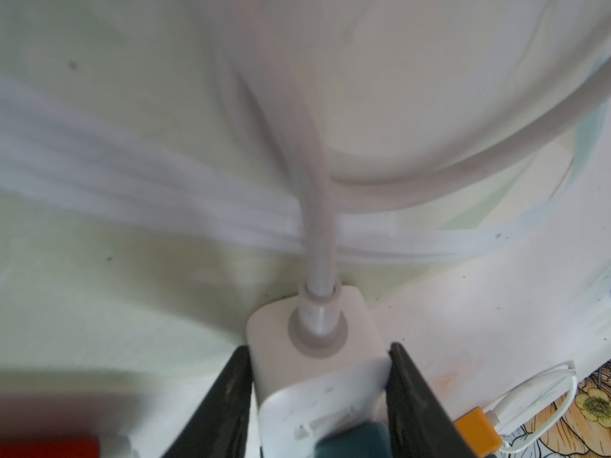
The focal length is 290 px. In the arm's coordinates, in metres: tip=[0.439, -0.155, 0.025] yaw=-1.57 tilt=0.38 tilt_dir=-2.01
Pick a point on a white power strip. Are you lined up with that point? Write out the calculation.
White power strip: at (318, 392)
Where the gripper would land: (320, 363)
Error right in the picture ≈ -0.004 m
Error up in the picture ≈ 0.005 m (measured in the arm's xy plane; from this camera angle, the point appears below the landing spot)
Picture right, in the arm's axes = (cos(yaw), sin(yaw)) = (cos(-1.57), sin(-1.57)) = (0.001, -1.000)
Picture up, in the arm's axes = (-sin(yaw), cos(yaw)) = (1.000, 0.001)
Move = error right · picture right + error up · picture up = -0.004 · (0.001, -1.000) + 0.005 · (1.000, 0.001) = (0.005, 0.004) m
Goal = tip + move = (0.439, -0.155) + (0.005, 0.004) = (0.444, -0.151) m
Distance to move = √(0.005² + 0.004²) = 0.006 m
Lined up (within 0.02 m)? 0.006 < 0.02, so yes
